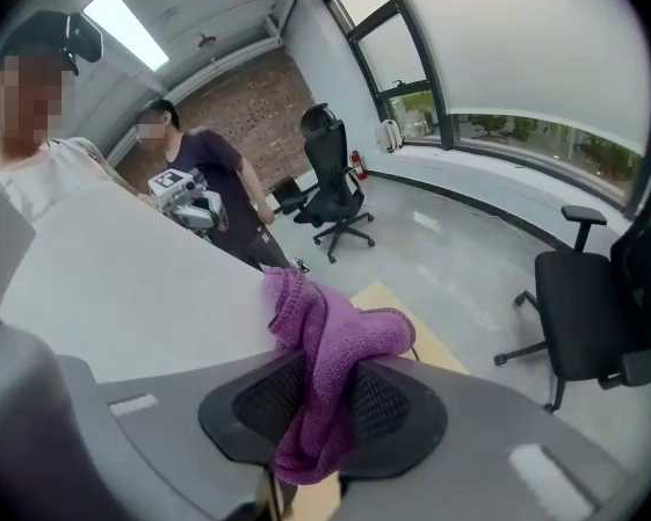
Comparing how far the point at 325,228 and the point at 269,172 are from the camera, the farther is the point at 269,172.
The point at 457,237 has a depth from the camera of 1.21 meters.
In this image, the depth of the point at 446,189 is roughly 1.50 meters.
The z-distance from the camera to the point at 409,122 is 1.70 meters.
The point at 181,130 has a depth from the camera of 1.85 meters.
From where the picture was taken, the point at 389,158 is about 1.98 meters away.
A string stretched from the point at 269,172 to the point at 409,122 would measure 2.24 meters.
